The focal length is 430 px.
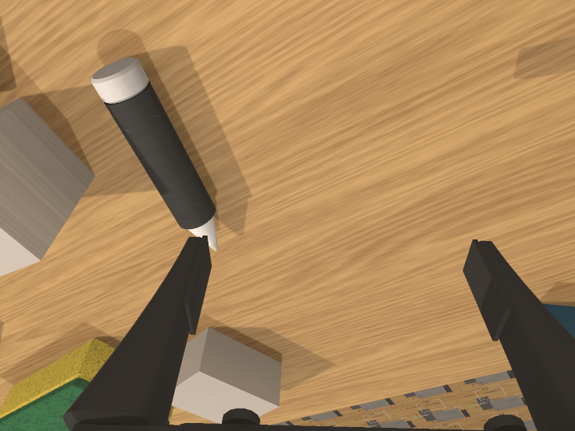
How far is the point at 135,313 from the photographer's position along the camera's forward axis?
258mm

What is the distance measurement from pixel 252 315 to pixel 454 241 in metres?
0.120

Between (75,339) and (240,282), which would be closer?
(240,282)

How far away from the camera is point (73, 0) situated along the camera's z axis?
14.4cm

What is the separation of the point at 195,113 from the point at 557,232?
0.562 feet

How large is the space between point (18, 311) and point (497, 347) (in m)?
0.291

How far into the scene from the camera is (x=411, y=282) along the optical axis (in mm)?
229

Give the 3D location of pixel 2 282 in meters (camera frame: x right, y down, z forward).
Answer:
(-0.160, 0.037, 0.244)

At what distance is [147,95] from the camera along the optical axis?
0.500ft

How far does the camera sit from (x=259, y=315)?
0.834 ft

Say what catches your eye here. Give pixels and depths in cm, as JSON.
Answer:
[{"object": "marker", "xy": [156, 144], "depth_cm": 16.0}, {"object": "block", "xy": [225, 377], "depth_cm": 25.1}, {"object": "sponge", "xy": [53, 390], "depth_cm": 26.5}]

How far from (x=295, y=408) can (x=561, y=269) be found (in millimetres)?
209

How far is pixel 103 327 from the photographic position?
10.61 inches

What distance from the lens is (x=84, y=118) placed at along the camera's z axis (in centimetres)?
17.3

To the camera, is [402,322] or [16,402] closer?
[402,322]

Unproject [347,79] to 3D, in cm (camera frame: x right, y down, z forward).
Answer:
(2.2, -4.9, 15.8)

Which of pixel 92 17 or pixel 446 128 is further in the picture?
pixel 446 128

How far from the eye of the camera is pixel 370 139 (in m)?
0.174
